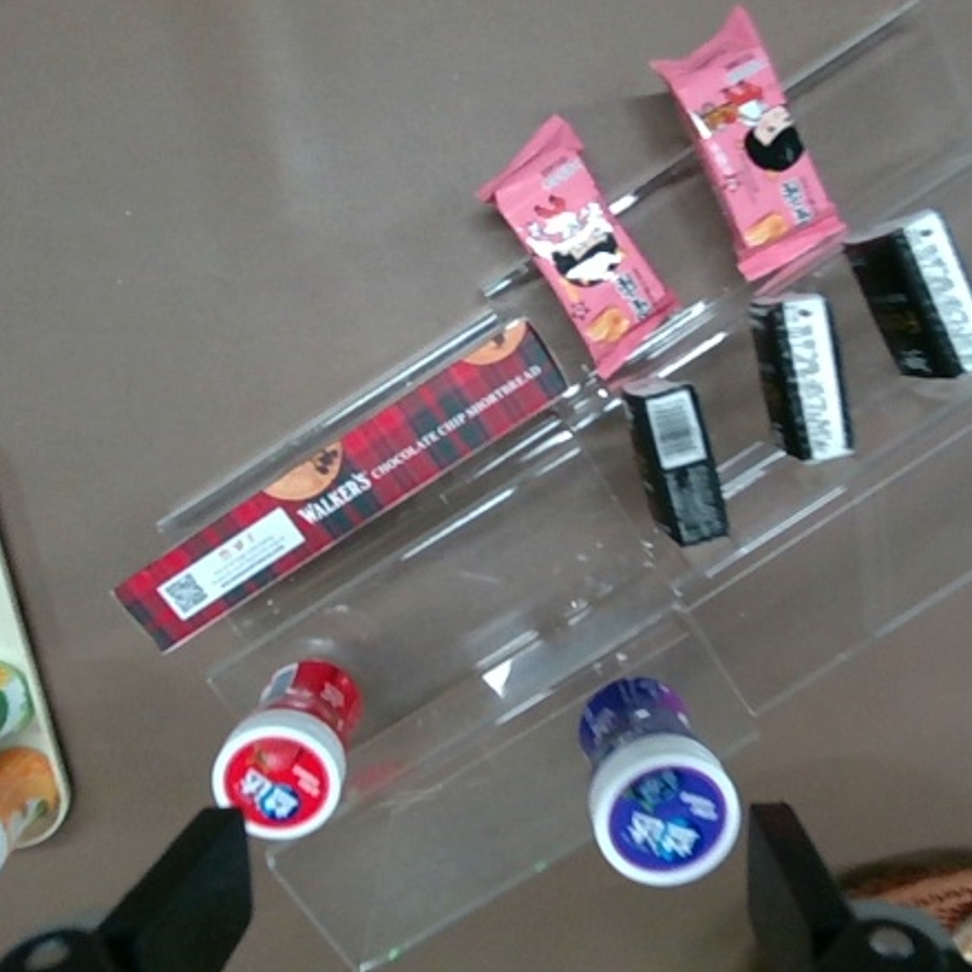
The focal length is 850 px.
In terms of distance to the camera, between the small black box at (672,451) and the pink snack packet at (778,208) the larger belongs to the pink snack packet.
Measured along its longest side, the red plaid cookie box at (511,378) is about 23.2cm.
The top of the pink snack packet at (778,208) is 6.8cm above the table.
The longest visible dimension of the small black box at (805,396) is 7.6cm.
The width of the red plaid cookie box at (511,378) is 3.9cm.
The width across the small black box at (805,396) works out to 3.6cm.
